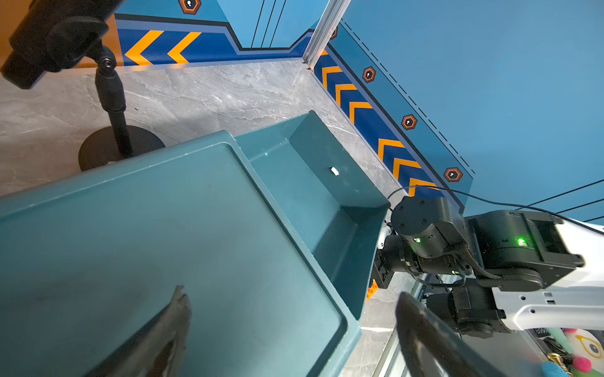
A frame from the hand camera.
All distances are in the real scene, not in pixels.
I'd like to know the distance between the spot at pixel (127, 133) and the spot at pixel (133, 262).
26.3 cm

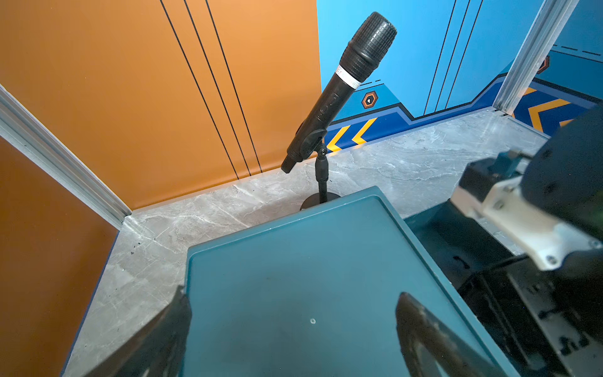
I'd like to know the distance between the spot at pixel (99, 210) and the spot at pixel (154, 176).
15.7 cm

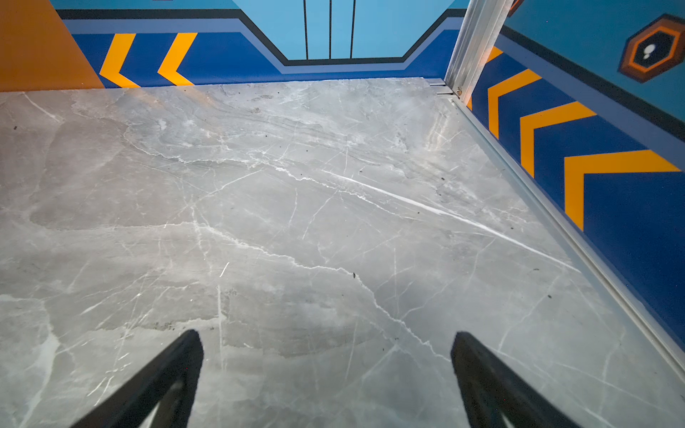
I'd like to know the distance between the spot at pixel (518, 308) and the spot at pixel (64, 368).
29.4 cm

